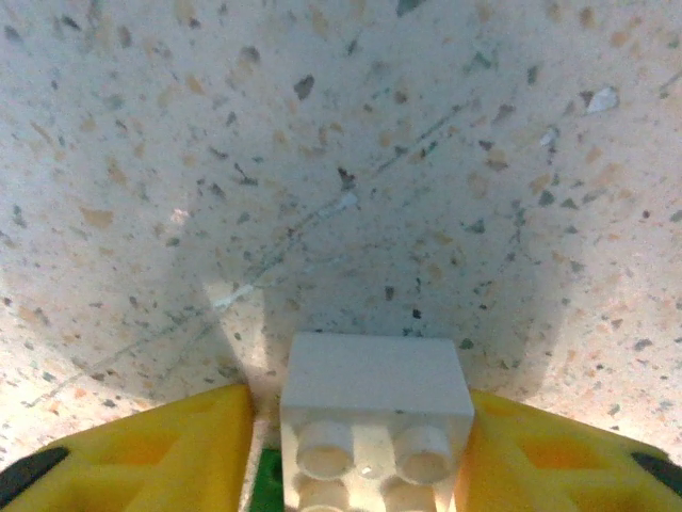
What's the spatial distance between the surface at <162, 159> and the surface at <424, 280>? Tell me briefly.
Around 4.9 cm, point to point.
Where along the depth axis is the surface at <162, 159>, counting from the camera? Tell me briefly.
The surface at <162, 159> sits about 6.7 cm away.
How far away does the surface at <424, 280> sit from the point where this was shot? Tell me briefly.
Close to 7.6 cm.
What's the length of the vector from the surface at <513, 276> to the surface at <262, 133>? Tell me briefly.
They're about 5.0 cm apart.
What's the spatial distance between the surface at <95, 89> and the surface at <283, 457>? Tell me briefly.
Roughly 6.7 cm.
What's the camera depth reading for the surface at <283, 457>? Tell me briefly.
Somewhere near 7.3 cm.
